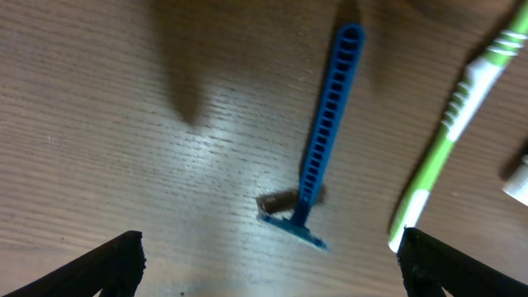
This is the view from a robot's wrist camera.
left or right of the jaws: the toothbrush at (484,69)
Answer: right
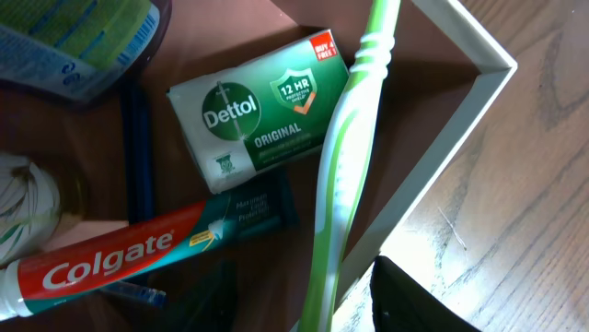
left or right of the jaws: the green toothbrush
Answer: right
